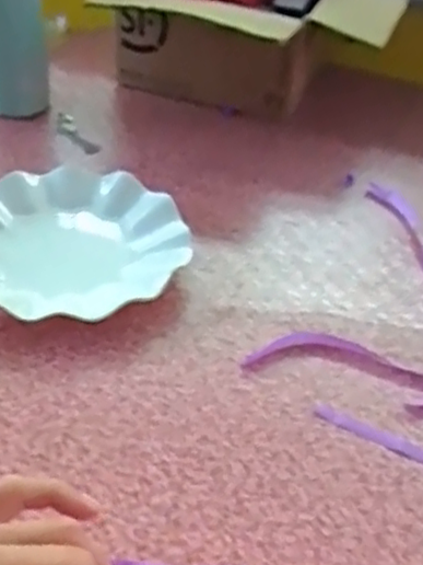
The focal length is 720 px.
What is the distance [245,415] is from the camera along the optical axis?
18.40 inches

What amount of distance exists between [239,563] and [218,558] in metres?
0.012

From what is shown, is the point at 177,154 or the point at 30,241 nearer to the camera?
the point at 30,241

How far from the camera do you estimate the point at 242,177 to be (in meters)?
0.679

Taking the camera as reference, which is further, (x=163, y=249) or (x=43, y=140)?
(x=43, y=140)

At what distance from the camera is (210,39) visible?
2.426 ft

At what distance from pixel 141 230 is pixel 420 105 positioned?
0.315m

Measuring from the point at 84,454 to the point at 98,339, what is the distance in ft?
0.327

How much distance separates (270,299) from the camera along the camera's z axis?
0.564 meters

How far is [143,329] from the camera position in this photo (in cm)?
52.3

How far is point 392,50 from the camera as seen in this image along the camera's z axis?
0.710 meters

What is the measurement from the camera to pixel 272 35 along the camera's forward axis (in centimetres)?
67.3

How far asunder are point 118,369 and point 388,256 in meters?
0.252

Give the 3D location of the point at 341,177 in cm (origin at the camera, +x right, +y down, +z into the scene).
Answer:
(12.0, -9.5, 69.3)

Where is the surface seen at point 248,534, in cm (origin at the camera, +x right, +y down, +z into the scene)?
(2.2, 14.5, 40.1)

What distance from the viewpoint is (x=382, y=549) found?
1.318ft

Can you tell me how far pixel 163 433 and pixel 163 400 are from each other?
27 millimetres

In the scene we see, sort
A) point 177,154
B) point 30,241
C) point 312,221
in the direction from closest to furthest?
point 30,241
point 312,221
point 177,154

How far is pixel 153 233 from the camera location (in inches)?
23.18

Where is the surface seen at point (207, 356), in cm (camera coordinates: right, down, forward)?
(-0.3, 5.3, 50.9)

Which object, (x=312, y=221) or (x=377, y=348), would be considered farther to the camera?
(x=312, y=221)

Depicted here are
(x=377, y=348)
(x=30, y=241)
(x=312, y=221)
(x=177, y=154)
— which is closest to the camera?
(x=377, y=348)

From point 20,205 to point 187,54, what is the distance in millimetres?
267
